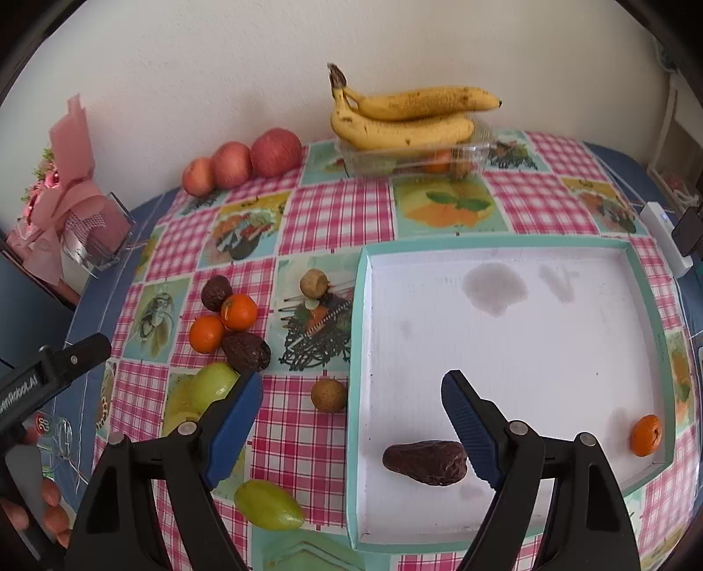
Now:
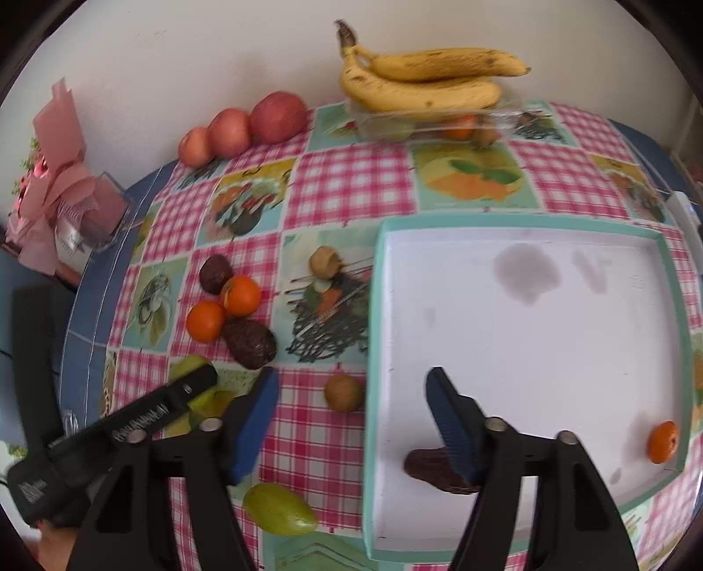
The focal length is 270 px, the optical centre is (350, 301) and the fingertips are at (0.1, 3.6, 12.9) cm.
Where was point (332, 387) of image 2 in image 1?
[318, 392]
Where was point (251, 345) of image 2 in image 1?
[247, 353]
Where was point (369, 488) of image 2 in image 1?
[352, 483]
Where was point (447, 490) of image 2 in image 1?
[424, 481]
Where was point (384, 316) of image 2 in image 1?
[365, 329]
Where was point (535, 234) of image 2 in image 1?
[503, 253]
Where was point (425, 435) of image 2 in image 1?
[403, 432]
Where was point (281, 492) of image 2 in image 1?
[271, 489]
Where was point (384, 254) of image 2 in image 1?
[365, 276]
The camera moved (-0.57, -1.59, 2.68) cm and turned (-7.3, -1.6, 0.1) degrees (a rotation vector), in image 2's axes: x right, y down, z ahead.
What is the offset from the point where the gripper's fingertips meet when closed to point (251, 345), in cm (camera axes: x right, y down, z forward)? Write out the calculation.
In image 1: (247, 353)
Lens distortion: small
With the camera's turn undone = (247, 353) rotated by (7.3, 1.6, -0.1) degrees = (257, 318)
Parallax in y = 318 - 345 = -27 px
Pixels from centre = 318 - 301 = 17 px
Depth = (focal length * move down - pixels from centre * move ahead) / parallax = (270 * (-1.59) - 17 * 2.68) / (-27) = (-429.3 - 45.56) / (-27) = -474.86 / (-27) = 17.6 cm
Right of the camera: about -6.9 cm
Down from the camera: about 3.0 cm
Offset = (right, down, depth) - fingertips = (-6.9, 3.0, 17.6) - (0.1, 3.6, 12.9) = (-7.0, -0.6, 4.7) cm
Would the fingertips close on that exact spot? no
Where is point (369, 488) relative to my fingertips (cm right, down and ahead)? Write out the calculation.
In image 1: (352, 483)
Lens distortion: too large to triangulate
Estimated depth: about 13.0 cm
Right of the camera: about 1.1 cm
Down from the camera: about 10.9 cm
Offset = (right, down, depth) - fingertips = (1.1, 10.9, 13.0) - (0.1, 3.6, 12.9) = (1.0, 7.3, 0.1) cm
Would the fingertips close on that exact spot? no
